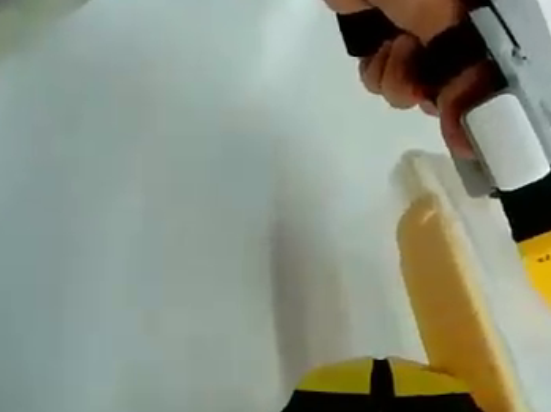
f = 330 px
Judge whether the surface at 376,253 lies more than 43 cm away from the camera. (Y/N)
N
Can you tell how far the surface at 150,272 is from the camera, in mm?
140 mm
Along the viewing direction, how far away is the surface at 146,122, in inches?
8 in
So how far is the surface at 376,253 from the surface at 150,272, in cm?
14 cm
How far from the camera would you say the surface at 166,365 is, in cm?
11 cm
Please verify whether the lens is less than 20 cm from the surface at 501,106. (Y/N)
Y
